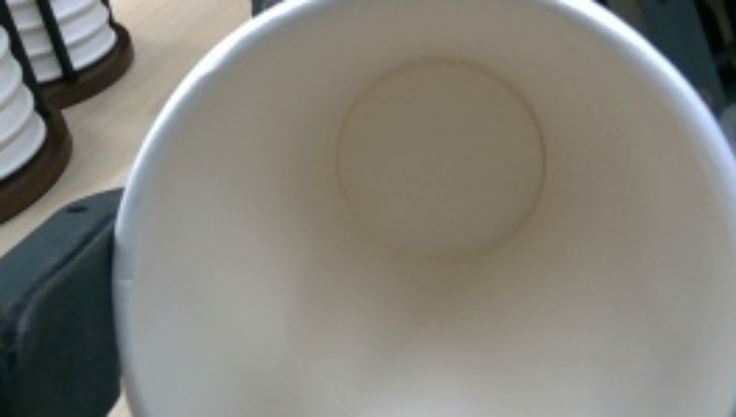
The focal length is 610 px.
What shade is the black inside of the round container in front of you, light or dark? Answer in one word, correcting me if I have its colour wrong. White
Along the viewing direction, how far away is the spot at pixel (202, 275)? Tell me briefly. Roughly 0.087 metres.
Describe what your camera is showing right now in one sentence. I'm looking down into an empty white cup-like container with a round bottom, with a dark gripper part at its left and some ribbed white objects on dark brown bases on a light wooden surface behind it.
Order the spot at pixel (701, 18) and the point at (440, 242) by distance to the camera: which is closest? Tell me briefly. It's the spot at pixel (701, 18).
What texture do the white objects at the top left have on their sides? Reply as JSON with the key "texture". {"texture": "ribbed"}
